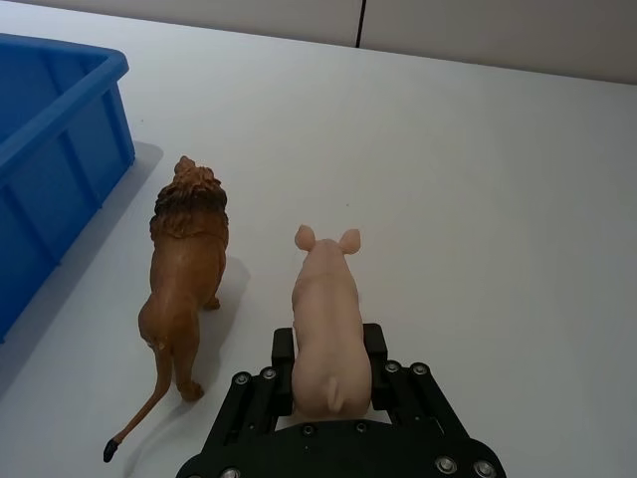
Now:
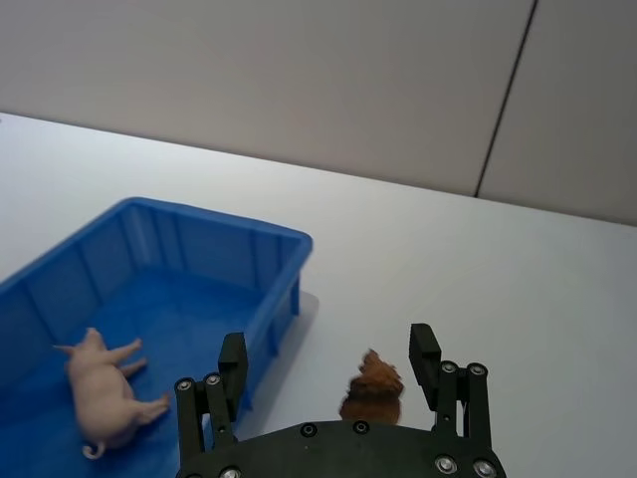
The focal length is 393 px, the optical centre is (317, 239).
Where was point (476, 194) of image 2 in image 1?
[356, 45]
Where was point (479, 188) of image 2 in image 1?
[358, 36]
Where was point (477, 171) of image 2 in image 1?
[354, 14]
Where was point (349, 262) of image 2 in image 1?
[204, 112]
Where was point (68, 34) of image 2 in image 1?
out of view
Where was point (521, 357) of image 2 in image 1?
[389, 185]
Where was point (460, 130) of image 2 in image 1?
out of view
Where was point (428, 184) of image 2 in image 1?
[303, 36]
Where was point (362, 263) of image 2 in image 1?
[220, 112]
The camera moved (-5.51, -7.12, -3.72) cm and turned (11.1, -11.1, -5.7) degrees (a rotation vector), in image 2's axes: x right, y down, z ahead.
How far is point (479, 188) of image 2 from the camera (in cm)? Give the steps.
In image 1: (358, 36)
Lens distortion: small
Corrected for the turn = (358, 36) rotated by (-11.1, 11.1, 5.7) degrees = (447, 127)
Parallax in y = 127 - 188 = -61 px
Pixels from centre = 127 - 239 = -112 px
Depth = (focal length * move down - pixels from centre * move ahead) / parallax = (393 * (-7.12) - (-112) * (-3.72)) / (-61) = (-2798.16 - 416.64) / (-61) = -3214.8 / (-61) = 52.7 cm
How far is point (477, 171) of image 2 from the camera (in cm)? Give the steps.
In image 1: (354, 14)
Lens distortion: small
Corrected for the turn = (354, 14) rotated by (-11.1, 11.1, 5.7) degrees = (445, 107)
Parallax in y = 107 - 171 = -64 px
Pixels from centre = 107 - 239 = -132 px
Depth = (focal length * move down - pixels from centre * move ahead) / parallax = (393 * (-7.12) - (-132) * (-3.72)) / (-64) = (-2798.16 - 491.04) / (-64) = -3289.2 / (-64) = 51.4 cm
